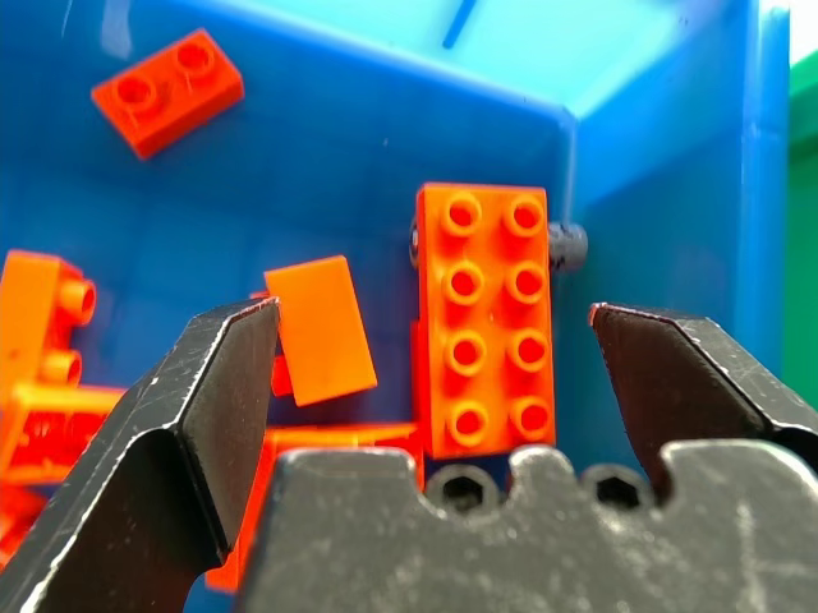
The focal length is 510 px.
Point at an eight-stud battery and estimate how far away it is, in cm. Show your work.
Location: (487, 332)
Edge pixels: (481, 186), (486, 455)
Apparent size = √((486 - 481)² + (455 - 186)²) = 269 px
Physical size ≈ 6.8 cm
Depth = focal length · physical size / apparent size = 510 · 6.8 / 269 = 12.9 cm
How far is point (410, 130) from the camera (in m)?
0.16
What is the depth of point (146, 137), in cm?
13.3
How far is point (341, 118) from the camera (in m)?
0.15
